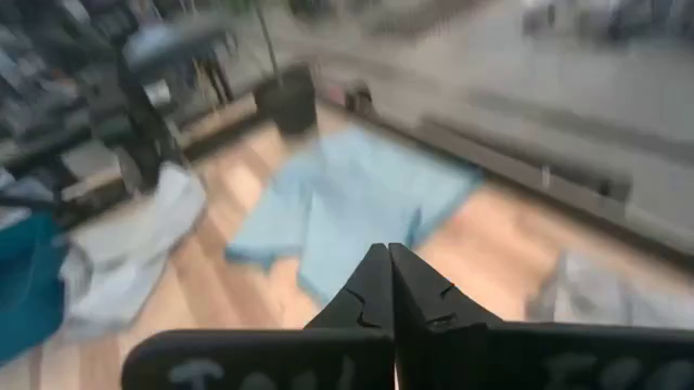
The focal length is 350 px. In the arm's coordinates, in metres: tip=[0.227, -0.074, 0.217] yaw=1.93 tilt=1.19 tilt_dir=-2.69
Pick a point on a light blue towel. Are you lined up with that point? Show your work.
Light blue towel: pixel (362, 193)
Going straight down, the gripper lands: below the image
Gap right in the image ≈ -0.048 m
Gap up in the image ≈ 0.317 m
Image right, in the arm's axes = (cos(yaw), sin(yaw)) = (cos(1.93), sin(1.93)) = (-0.352, 0.936)
Image up, in the arm's axes = (-sin(yaw), cos(yaw)) = (-0.936, -0.352)
Move = gap right * image right + gap up * image up = -0.048 * (-0.352, 0.936) + 0.317 * (-0.936, -0.352) = (-0.280, -0.157) m
Target = tip + move = (0.227, -0.074) + (-0.280, -0.157) = (-0.053, -0.231) m
Length of the move = sqrt((-0.280)^2 + (-0.157)^2) = 0.321 m
Lined up (within 0.02 m)? 0.321 >= 0.02, so no
